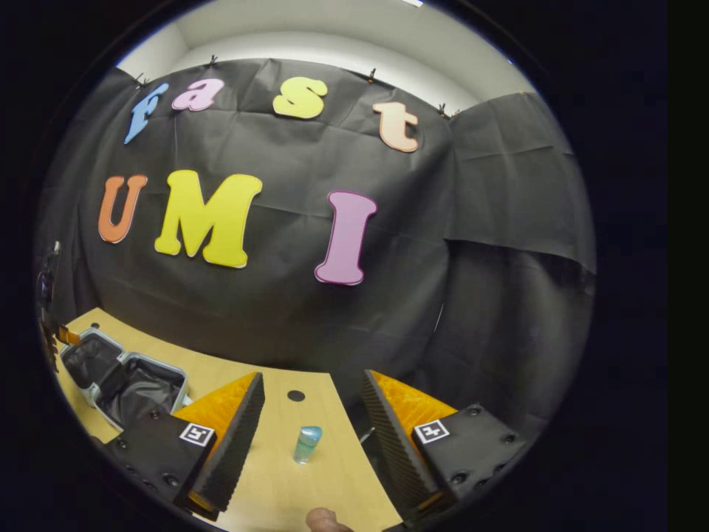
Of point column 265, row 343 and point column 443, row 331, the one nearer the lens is point column 265, row 343.
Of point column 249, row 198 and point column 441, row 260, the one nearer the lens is point column 249, row 198.
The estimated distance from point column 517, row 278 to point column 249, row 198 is 36 inches.
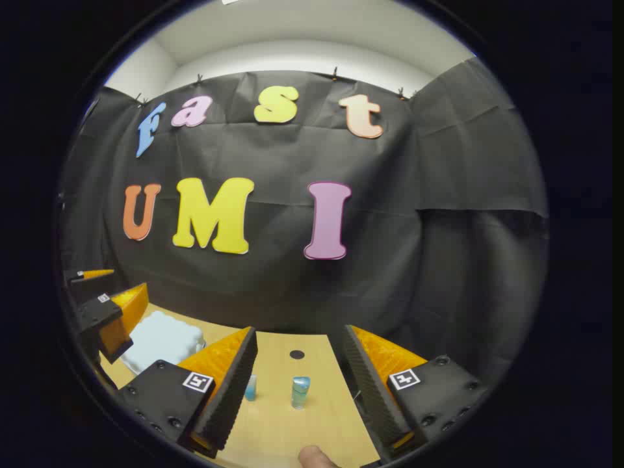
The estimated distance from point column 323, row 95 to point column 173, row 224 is 36 inches.
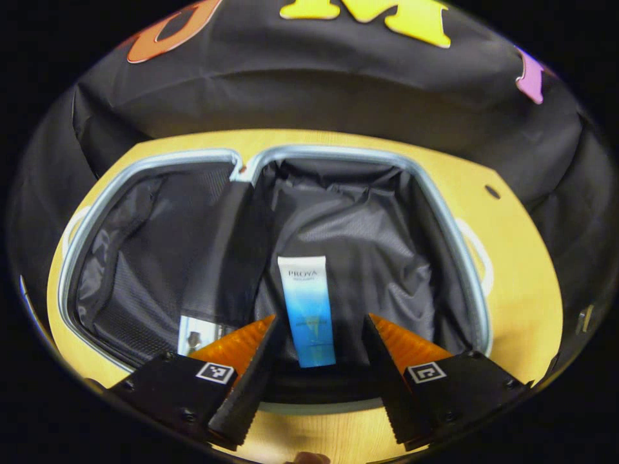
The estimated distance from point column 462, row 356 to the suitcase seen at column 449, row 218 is 6 inches.
